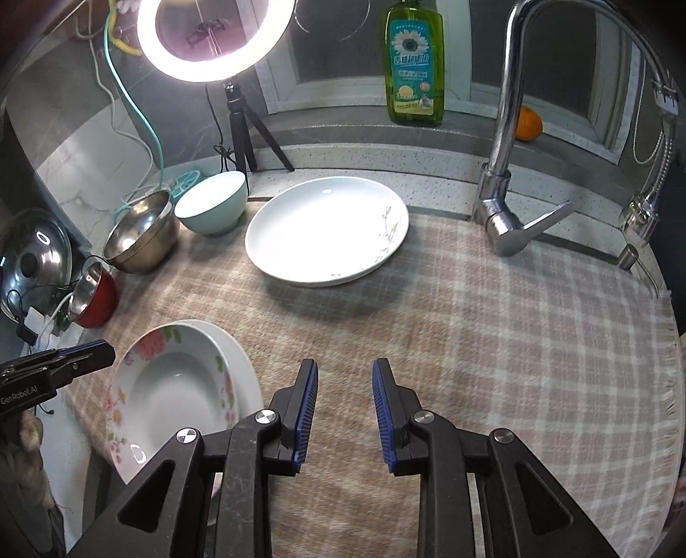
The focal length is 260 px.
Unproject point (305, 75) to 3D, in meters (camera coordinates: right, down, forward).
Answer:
(-0.081, -0.463, 0.400)

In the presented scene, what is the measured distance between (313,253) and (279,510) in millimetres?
256

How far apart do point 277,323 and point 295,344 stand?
0.03 metres

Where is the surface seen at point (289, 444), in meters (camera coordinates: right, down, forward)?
(-0.017, 0.044, 0.070)

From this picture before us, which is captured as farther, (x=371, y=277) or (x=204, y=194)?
(x=204, y=194)

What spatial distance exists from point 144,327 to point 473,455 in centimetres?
36.9

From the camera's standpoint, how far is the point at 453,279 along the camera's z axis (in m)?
0.24

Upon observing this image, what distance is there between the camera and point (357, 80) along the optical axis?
1.264ft

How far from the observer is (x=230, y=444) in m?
0.06

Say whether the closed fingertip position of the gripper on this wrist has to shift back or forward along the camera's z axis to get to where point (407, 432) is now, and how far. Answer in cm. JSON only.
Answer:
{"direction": "back", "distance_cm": 5.5}

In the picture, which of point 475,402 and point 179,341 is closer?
point 475,402

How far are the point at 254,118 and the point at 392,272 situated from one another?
352 mm

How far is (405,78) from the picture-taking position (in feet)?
0.90

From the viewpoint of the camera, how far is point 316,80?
15.99 inches

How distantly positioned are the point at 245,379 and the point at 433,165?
1.330 ft

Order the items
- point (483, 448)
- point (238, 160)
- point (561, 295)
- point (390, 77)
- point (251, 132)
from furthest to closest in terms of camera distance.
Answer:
point (251, 132) → point (238, 160) → point (390, 77) → point (561, 295) → point (483, 448)

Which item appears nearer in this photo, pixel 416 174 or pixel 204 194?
pixel 204 194

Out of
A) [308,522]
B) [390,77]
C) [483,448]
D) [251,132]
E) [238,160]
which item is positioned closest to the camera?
[483,448]

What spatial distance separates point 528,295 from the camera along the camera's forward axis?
22.3cm

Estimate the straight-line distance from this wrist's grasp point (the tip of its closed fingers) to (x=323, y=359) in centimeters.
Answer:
9.6

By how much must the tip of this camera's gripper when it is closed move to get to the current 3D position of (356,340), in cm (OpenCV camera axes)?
(0.9, -0.1, 9.8)

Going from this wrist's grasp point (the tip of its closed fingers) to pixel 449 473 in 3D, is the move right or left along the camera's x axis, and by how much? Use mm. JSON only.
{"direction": "right", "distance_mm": 26}

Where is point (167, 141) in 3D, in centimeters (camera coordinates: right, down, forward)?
(-44.8, -39.7, 47.0)

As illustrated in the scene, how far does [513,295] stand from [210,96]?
0.60m

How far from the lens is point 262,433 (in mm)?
70

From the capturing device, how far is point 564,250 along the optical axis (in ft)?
0.80

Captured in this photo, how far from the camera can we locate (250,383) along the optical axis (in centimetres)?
19.3
